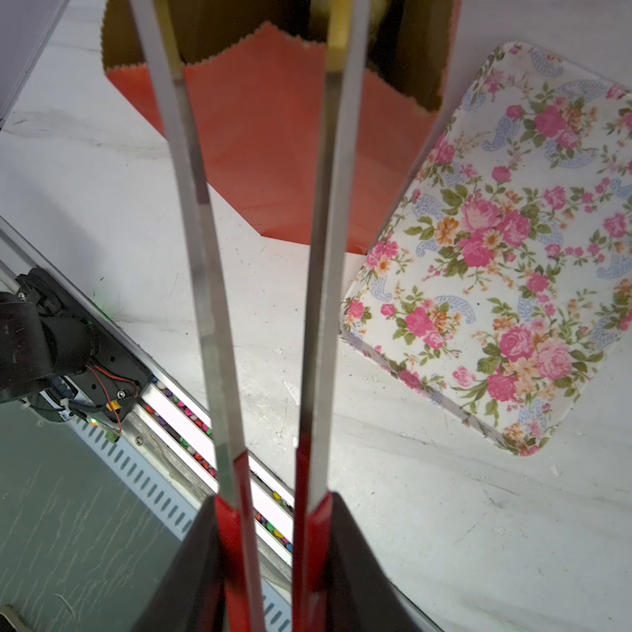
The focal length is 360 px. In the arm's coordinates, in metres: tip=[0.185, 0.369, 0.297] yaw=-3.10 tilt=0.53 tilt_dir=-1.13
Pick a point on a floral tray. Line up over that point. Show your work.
Floral tray: at (537, 246)
Going straight down, the gripper lands at: (272, 514)
Offset right in the picture: about 0.187 m
Offset up in the picture: about 0.110 m
Picture right, in the arm's axes = (cos(yaw), sin(yaw)) = (cos(-3.10), sin(-3.10)) = (-0.999, -0.042)
Picture up, in the arm's axes = (-sin(yaw), cos(yaw)) = (0.042, -0.999)
Move = offset right * picture right + offset up * picture up = 0.187 * (-0.999, -0.042) + 0.110 * (0.042, -0.999) = (-0.182, -0.118) m
Target = tip + move = (0.185, 0.369) + (-0.182, -0.118) = (0.003, 0.251) m
Length of the move = sqrt((-0.182)^2 + (-0.118)^2) = 0.217 m
Already lined up (within 0.02 m)? 0.217 >= 0.02, so no
